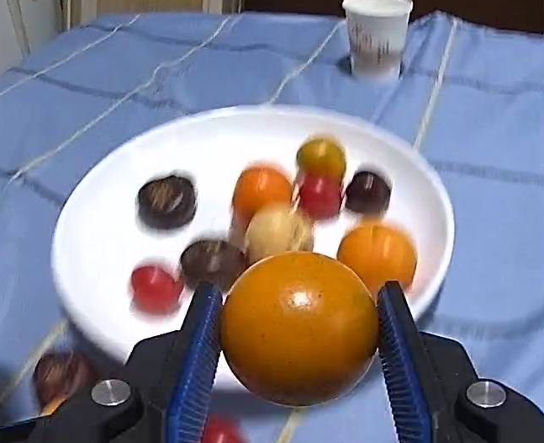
the surface at x=21, y=40 camera distance - 1.482 meters
direct distance the surface at x=21, y=40–the surface at x=477, y=391 - 1.754 meters
depth at the surface at x=525, y=261 - 0.318 meters
depth of the surface at x=320, y=434 - 0.248 meters
